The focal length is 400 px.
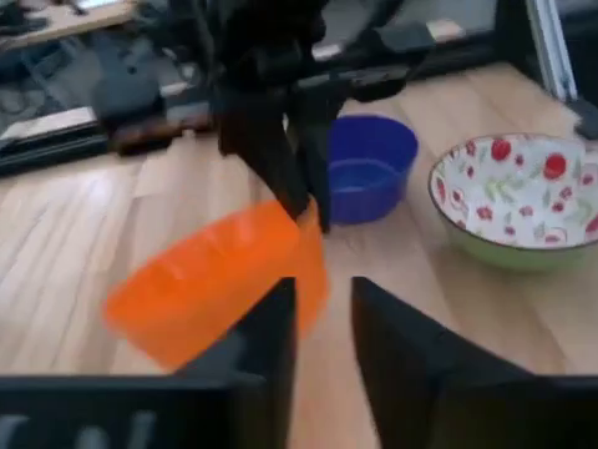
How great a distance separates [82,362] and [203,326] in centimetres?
20.8

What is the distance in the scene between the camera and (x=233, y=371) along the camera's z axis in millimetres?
60

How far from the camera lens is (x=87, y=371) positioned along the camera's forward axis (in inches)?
11.50

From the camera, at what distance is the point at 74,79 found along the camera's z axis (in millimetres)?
2328

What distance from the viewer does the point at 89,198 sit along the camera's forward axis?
1.534ft

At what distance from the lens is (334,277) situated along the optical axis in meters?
0.317

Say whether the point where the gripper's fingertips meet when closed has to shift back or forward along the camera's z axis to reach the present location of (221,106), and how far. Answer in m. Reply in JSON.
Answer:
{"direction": "forward", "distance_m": 0.083}

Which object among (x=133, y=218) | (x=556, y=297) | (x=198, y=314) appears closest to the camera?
(x=198, y=314)

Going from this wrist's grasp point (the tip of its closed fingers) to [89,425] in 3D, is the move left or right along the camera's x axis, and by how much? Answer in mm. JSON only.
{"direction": "left", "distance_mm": 26}

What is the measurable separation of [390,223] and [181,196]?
22.7 cm

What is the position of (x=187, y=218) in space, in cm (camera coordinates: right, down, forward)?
(-11.3, -0.6, 40.5)

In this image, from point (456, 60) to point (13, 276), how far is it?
22.32 inches

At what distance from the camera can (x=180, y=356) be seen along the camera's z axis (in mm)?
149

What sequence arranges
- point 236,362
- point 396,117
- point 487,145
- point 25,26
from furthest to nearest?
point 25,26, point 396,117, point 487,145, point 236,362

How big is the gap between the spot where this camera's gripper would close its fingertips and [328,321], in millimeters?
186

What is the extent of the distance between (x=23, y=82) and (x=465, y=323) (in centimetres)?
244.3

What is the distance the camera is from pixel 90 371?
0.292 meters

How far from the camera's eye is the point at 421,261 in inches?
12.35

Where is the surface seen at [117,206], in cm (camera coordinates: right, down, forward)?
(-20.3, -2.0, 44.6)

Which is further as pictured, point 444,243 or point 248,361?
point 444,243

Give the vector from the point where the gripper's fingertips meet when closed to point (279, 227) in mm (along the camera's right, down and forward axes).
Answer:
(-18, -19, 104)

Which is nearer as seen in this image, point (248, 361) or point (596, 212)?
point (248, 361)

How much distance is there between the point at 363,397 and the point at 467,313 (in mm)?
92

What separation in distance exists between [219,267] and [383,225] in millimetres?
180

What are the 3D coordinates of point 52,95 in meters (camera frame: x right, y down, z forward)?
(-1.320, -0.691, 2.125)

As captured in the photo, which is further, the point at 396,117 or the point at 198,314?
the point at 396,117

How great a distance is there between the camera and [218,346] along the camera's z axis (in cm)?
6.8
